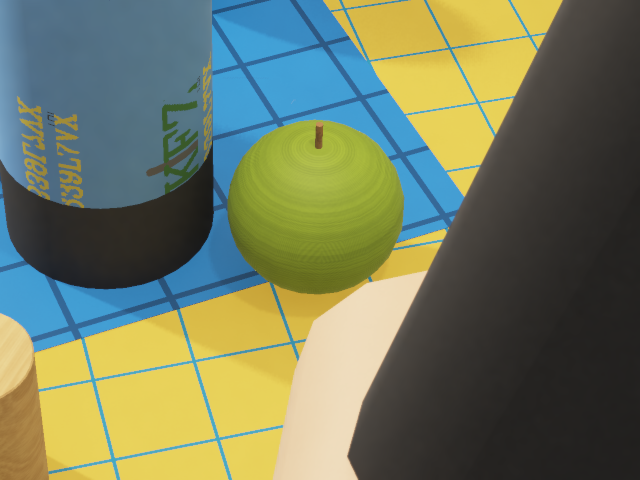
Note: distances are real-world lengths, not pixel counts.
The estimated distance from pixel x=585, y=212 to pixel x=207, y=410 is 14.4 inches.
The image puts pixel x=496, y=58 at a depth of 29.2 inches.
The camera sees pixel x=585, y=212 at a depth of 10.0 inches.
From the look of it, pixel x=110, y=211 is 24.3 inches from the camera.
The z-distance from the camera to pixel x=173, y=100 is 23.4 inches.
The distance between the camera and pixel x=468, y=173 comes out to 27.3 inches.
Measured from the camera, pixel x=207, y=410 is 23.9 inches away.
